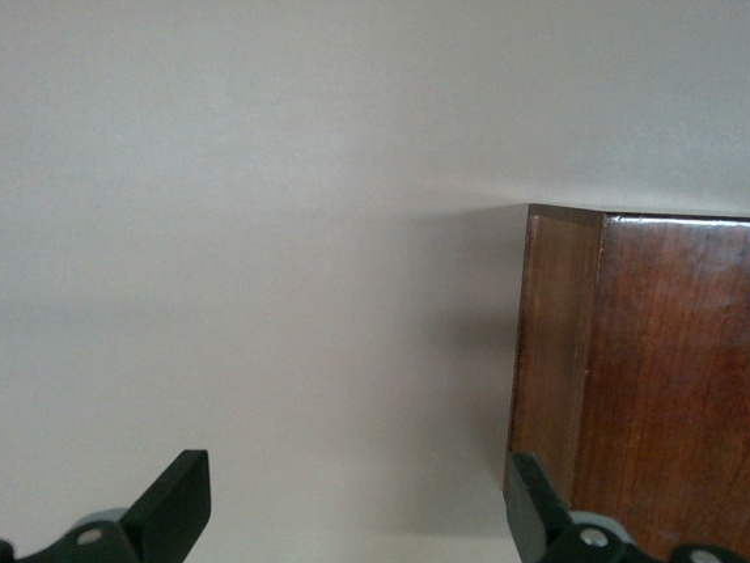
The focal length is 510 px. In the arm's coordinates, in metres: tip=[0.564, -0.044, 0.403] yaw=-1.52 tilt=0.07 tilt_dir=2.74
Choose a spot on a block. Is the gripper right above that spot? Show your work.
Block: pixel (657, 402)
Spot straight below the gripper: (392, 287)
Offset right in the picture ≈ 0.195 m
Offset up in the picture ≈ -0.055 m
Picture right, in the arm's axes = (cos(yaw), sin(yaw)) = (cos(-1.52), sin(-1.52)) = (0.051, -0.999)
Picture up, in the arm's axes = (-sin(yaw), cos(yaw)) = (0.999, 0.051)
Move = offset right * picture right + offset up * picture up = 0.195 * (0.051, -0.999) + (-0.055) * (0.999, 0.051) = (-0.045, -0.198) m
Target = tip + move = (0.564, -0.044) + (-0.045, -0.198) = (0.519, -0.242) m
Distance to move = sqrt((-0.045)^2 + (-0.198)^2) = 0.203 m
Lined up (within 0.02 m)? 0.203 >= 0.02, so no
